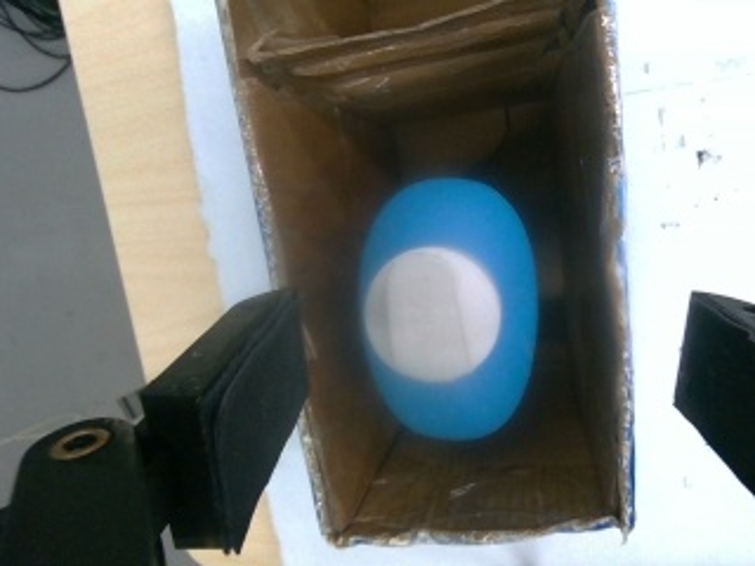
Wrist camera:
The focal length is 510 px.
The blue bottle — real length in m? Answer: Roughly 0.074m.
